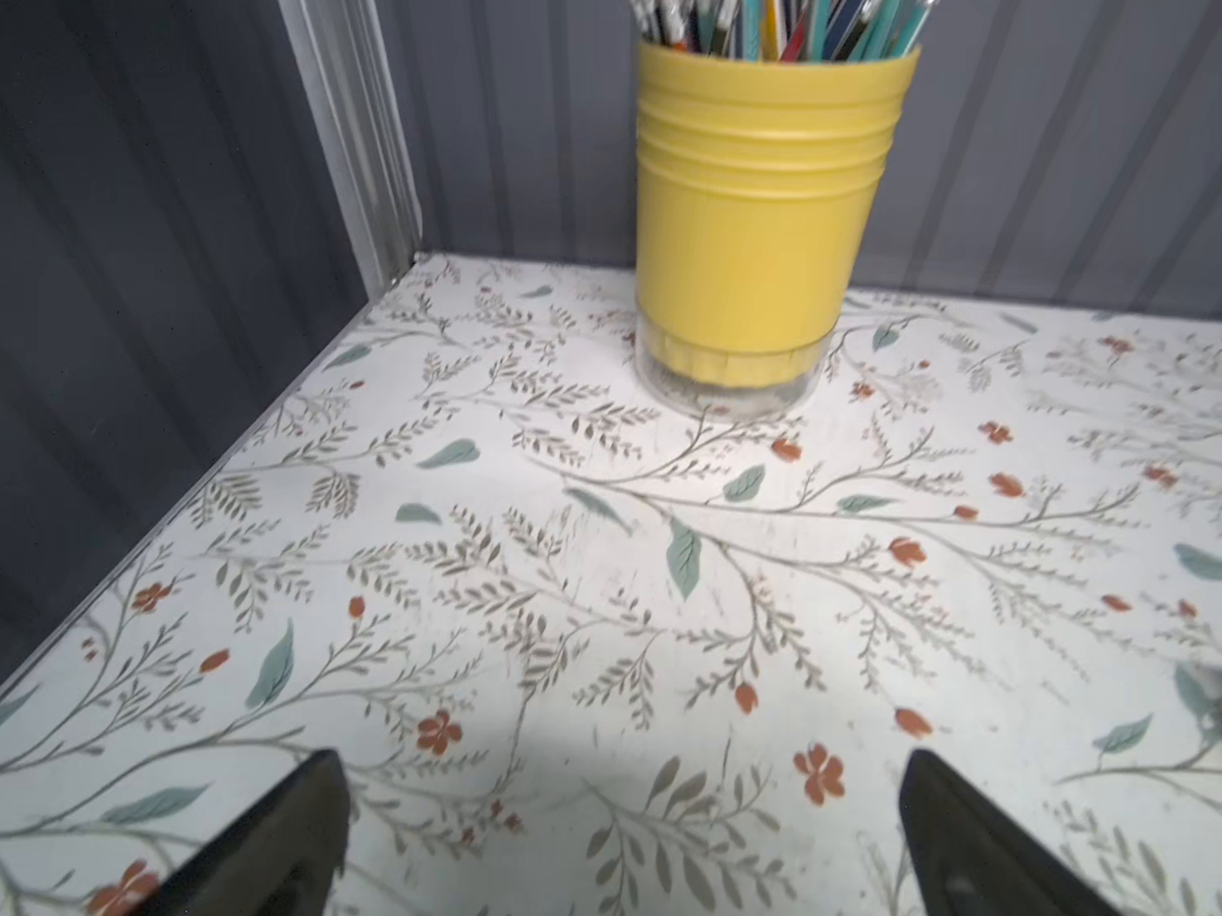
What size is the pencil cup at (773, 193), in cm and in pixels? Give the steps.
True size ~ 15.0 cm
Edge pixels: (767, 414), (778, 63)
Size in the image = sqrt((778 - 767)**2 + (414 - 63)**2) = 351 px
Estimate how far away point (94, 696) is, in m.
0.201
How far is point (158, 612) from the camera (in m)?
0.225
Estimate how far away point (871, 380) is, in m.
0.335
